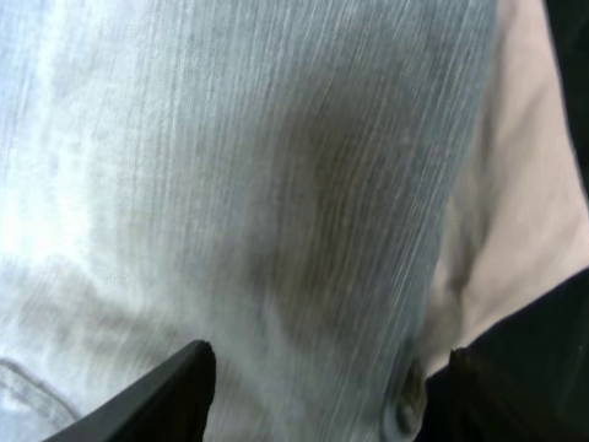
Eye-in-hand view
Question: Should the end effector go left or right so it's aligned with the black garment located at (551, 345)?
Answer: right

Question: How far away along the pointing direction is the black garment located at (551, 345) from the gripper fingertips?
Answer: around 1.2 in

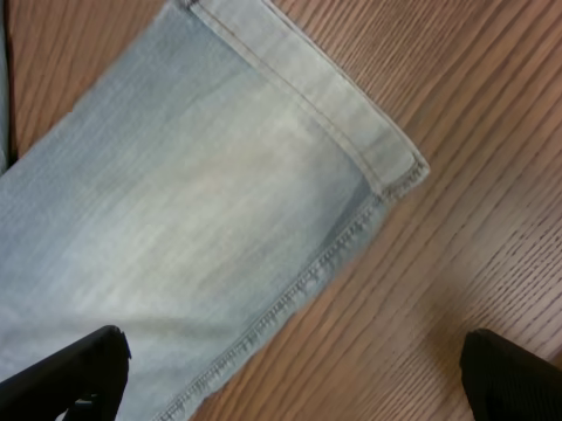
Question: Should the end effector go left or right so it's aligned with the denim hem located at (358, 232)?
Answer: right

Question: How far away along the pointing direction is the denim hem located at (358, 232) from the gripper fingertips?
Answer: around 6.3 in

